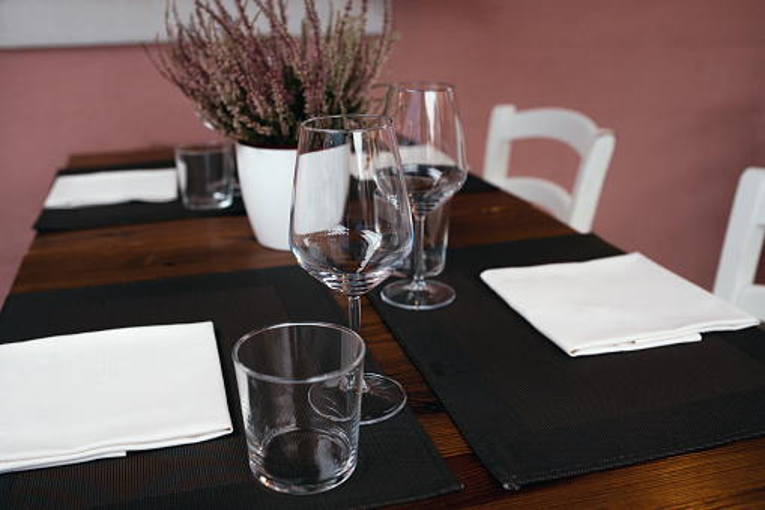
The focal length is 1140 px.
Q1. need width of the clear glass tumbler at pixel column 301, row 403
Use millimetres. Digits only.
A1. 81

Q2. how far away is the wine glass at pixel column 353, row 223 from the white cloth napkin at pixel column 613, row 304
Use millimetres. Digits only.
A2. 277

Q3. If I'm looking through this camera, how far away is the clear glass tumbler at pixel column 301, row 403 in millimetres? Digits only.
A3. 776

